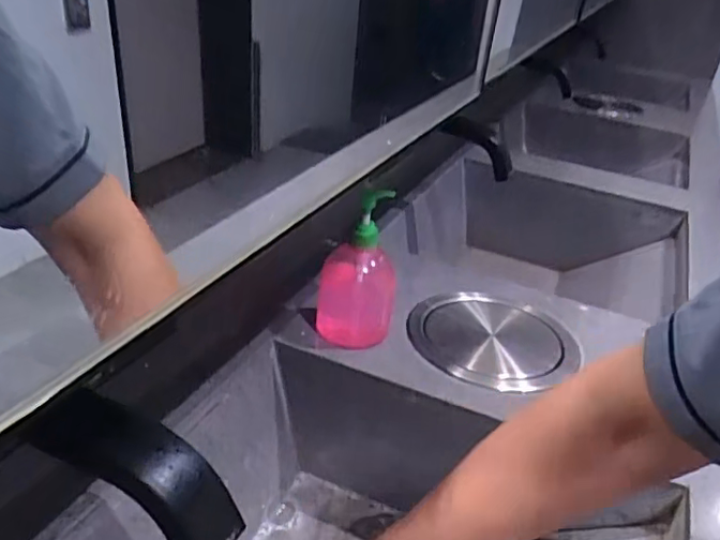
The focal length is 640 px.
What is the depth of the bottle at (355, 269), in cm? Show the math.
Opposite edges: (368, 191), (354, 349)
True size ≈ 17.4 cm
Size in the image = √((368 − 354)² + (349 − 191)²) = 159 px
Distance from the camera = focal length × true size / size in the image = 640 × 17.4 / 159 = 70.0 cm
